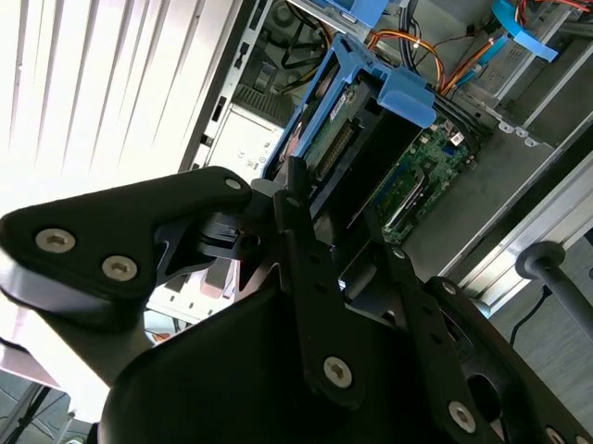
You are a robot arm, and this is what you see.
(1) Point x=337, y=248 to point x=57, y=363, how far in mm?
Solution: Around 96 millimeters, point to point.
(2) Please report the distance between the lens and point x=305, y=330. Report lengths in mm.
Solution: 70 millimeters, roughly.
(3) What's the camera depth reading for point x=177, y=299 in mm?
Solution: 723 millimeters from the camera.
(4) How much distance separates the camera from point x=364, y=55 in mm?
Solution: Looks like 148 millimeters.
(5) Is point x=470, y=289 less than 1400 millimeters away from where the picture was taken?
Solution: Yep
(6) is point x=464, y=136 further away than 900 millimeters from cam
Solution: Nope
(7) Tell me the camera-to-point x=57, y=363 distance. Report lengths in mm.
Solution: Close to 66 millimeters.
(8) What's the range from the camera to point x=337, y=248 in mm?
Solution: That's 139 millimeters.
